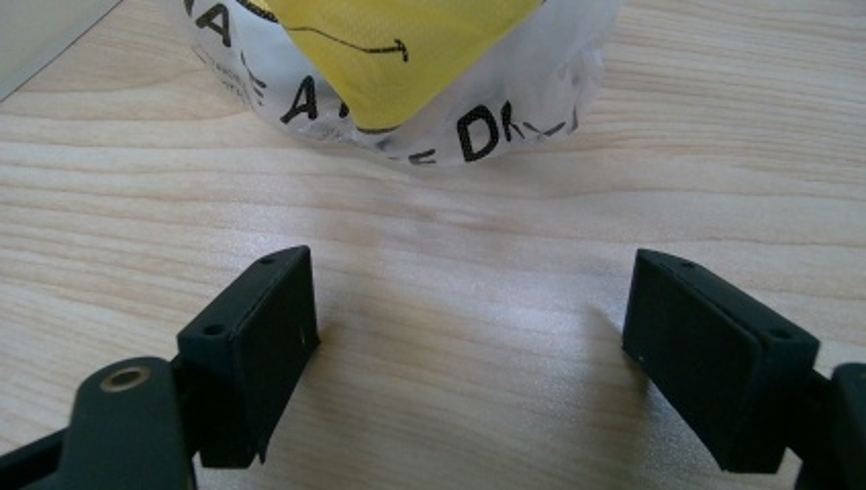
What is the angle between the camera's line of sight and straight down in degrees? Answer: 30°
